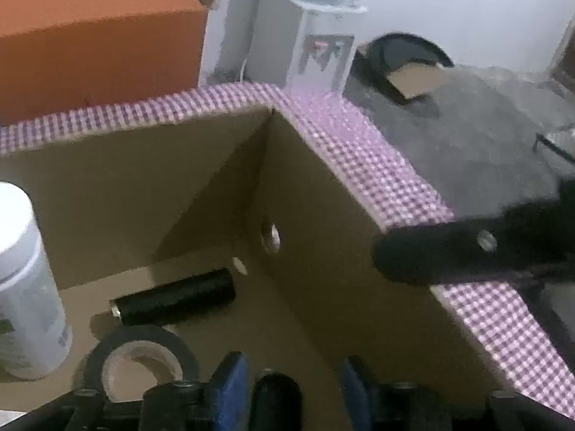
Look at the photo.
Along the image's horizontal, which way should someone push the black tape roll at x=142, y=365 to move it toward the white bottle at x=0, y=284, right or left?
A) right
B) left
B
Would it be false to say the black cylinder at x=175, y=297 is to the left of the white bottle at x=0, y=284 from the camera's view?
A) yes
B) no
A
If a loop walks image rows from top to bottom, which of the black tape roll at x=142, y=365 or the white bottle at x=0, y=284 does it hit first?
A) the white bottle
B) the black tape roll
A
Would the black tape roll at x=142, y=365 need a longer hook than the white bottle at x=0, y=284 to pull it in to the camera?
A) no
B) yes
B
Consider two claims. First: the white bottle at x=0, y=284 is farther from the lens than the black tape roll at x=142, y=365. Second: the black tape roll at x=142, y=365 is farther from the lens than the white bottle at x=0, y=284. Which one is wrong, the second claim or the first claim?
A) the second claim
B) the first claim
B
